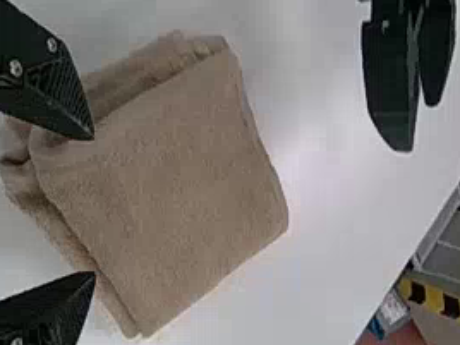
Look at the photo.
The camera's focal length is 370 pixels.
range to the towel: 29.8 cm
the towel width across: 19.2 cm
